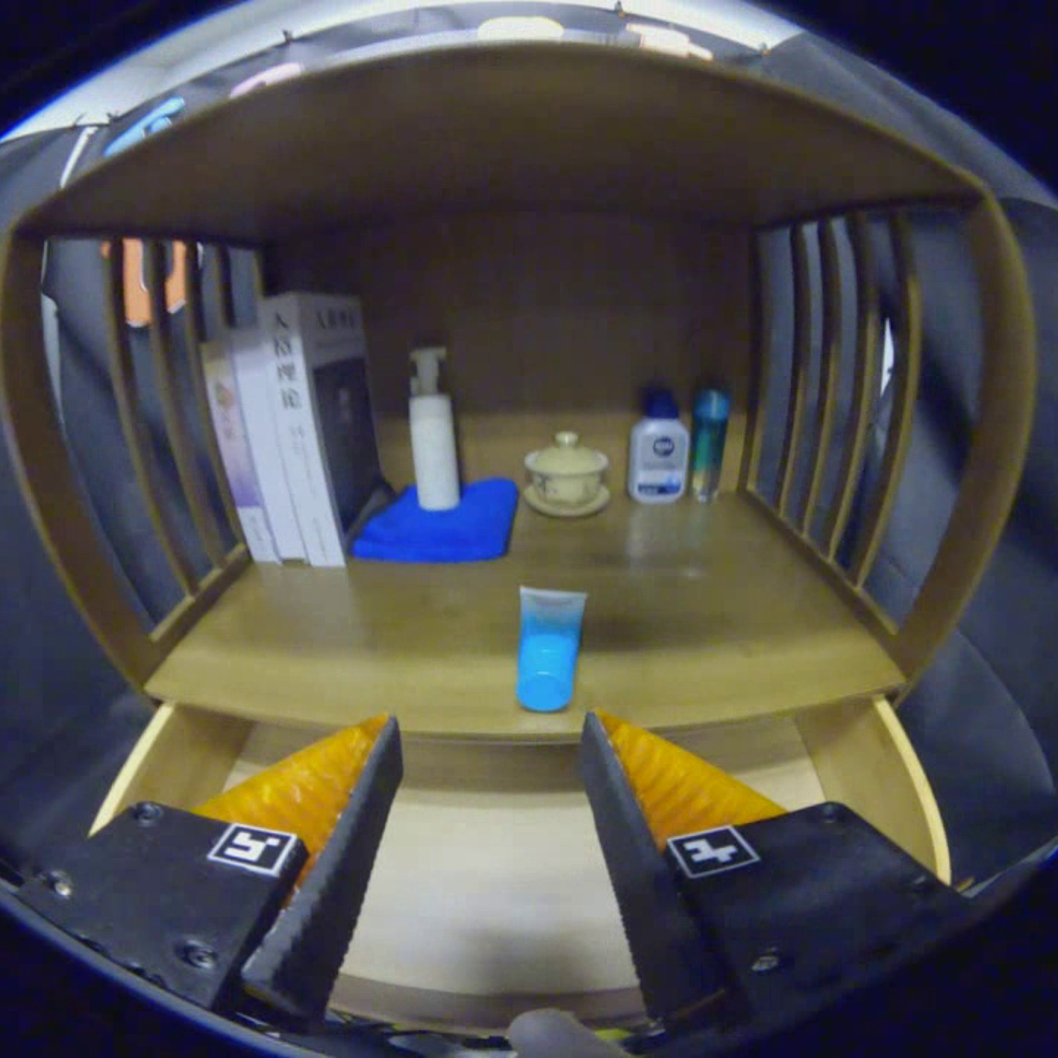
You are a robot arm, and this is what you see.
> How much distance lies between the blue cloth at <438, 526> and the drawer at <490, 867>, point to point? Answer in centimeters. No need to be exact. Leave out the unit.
33
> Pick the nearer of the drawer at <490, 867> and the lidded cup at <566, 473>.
drawer
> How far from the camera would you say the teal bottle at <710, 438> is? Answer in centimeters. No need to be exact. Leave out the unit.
47
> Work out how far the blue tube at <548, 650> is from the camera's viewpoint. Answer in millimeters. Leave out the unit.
255
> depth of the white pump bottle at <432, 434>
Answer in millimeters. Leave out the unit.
464
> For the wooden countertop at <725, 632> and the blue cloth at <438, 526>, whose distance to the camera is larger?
blue cloth
